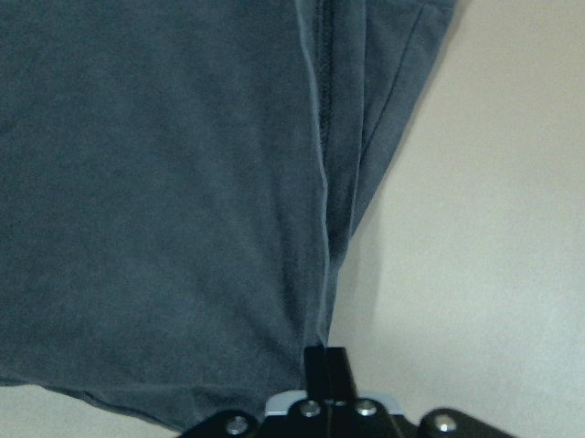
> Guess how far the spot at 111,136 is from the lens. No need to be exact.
199 mm
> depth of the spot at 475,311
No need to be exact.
199 mm
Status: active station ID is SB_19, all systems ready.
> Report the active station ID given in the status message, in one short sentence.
The active station ID is SB_19.
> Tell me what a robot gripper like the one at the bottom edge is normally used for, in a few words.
Grasping and moving objects
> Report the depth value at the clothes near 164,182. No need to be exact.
195 mm
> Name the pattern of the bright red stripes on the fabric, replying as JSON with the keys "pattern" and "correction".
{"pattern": null, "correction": "The fabric has no red stripes; it is a plain dark blue-grey."}
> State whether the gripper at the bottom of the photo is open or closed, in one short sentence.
The gripper appears to be closed.
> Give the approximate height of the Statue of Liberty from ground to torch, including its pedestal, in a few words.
About 93 metres
